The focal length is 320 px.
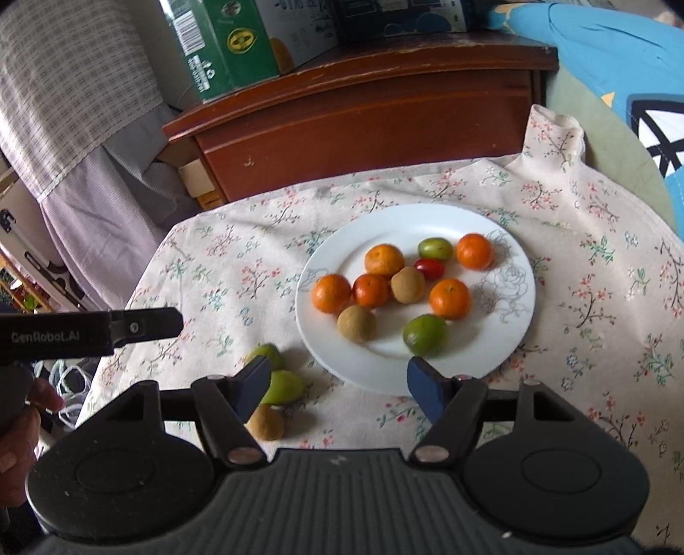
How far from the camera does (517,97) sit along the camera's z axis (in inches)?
10.97

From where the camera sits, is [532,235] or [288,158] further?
[288,158]

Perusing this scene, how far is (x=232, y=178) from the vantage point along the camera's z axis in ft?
1.336

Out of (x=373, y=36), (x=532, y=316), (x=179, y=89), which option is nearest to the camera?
(x=532, y=316)

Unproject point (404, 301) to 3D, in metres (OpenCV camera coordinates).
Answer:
(0.052, 0.011, 0.248)

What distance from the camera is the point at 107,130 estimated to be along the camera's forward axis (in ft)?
1.397

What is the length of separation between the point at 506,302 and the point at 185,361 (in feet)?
0.971

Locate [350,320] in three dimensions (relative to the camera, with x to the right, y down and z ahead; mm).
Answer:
(9, 24, 234)

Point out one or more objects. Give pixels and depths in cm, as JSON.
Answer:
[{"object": "white plate", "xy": [491, 358], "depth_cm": 19.7}, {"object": "longan", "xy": [266, 423], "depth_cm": 20.3}, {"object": "cherry tomato", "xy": [429, 267], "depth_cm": 25.5}, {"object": "dark wooden cabinet", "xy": [363, 115], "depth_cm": 32.7}]

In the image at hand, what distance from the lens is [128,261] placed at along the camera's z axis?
57.8cm

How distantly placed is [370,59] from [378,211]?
0.545ft

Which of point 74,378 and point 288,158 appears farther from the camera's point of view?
point 74,378

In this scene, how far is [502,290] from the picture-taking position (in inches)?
9.17

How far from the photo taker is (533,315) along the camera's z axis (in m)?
0.214

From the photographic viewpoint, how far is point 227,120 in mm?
327

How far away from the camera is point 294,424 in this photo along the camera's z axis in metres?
0.216

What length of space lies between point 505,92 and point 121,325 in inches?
16.32

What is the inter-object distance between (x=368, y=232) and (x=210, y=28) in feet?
0.964
